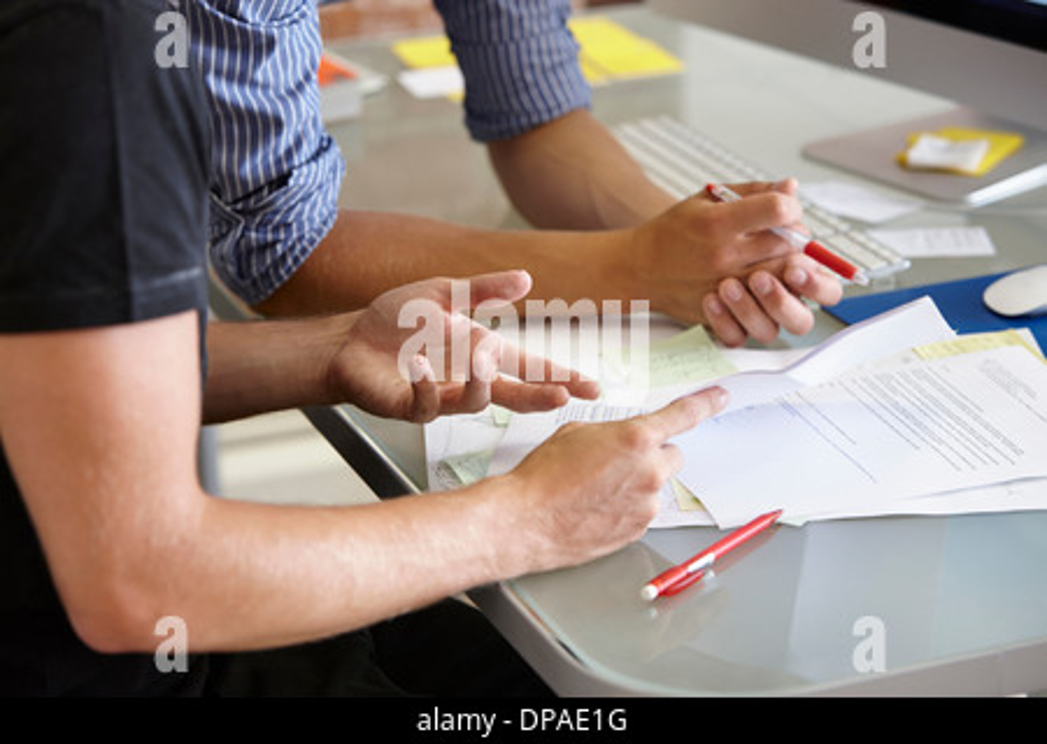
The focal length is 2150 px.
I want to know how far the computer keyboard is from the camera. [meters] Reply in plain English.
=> Roughly 1.58 m from the viewpoint.
